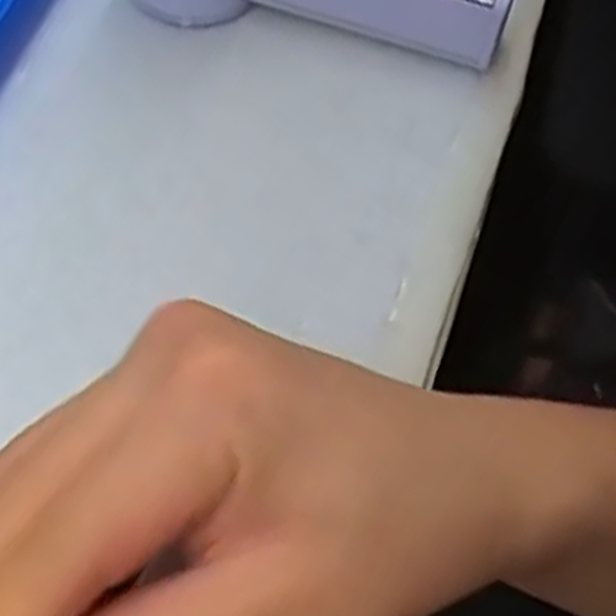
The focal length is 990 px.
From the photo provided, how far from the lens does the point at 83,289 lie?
0.319 meters

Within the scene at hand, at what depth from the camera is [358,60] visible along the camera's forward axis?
0.375 m

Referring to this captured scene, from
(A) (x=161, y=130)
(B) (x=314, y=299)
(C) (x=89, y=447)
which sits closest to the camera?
(C) (x=89, y=447)

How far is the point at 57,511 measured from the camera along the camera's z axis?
192mm

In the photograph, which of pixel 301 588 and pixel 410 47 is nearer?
pixel 301 588

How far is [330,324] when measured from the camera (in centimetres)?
31.1

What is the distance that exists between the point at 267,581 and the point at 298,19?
245 mm

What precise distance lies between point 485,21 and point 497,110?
0.033 m

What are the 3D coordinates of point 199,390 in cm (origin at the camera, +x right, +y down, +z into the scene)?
(-2.1, 1.6, 19.2)

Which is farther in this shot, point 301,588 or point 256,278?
point 256,278

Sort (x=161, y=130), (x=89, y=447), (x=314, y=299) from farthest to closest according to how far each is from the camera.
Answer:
(x=161, y=130) → (x=314, y=299) → (x=89, y=447)

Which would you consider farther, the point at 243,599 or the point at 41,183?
the point at 41,183

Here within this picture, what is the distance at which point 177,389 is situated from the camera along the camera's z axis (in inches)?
7.64

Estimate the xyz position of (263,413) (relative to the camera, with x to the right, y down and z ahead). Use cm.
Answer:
(-0.9, 2.1, 19.6)

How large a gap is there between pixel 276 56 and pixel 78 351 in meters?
0.140

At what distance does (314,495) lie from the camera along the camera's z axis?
202mm

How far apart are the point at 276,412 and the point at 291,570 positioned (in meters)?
0.033

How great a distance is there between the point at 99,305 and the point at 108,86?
0.326ft

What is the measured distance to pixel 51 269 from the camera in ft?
1.061

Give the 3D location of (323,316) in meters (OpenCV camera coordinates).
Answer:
(0.005, 0.002, 0.312)

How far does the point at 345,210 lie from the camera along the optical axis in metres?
0.336

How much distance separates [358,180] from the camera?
1.126 ft

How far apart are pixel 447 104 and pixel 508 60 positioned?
0.118 ft
